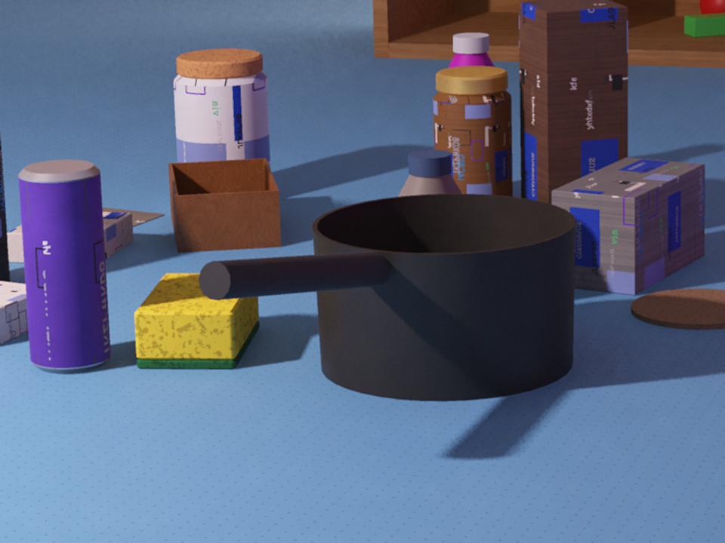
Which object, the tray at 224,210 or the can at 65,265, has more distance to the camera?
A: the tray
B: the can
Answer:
A
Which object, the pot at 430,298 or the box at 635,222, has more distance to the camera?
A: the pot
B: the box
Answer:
B
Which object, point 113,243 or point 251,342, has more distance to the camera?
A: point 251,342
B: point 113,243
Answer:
B
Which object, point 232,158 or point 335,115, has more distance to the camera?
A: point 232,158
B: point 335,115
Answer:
B
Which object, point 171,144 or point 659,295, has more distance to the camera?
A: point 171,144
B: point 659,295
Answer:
A
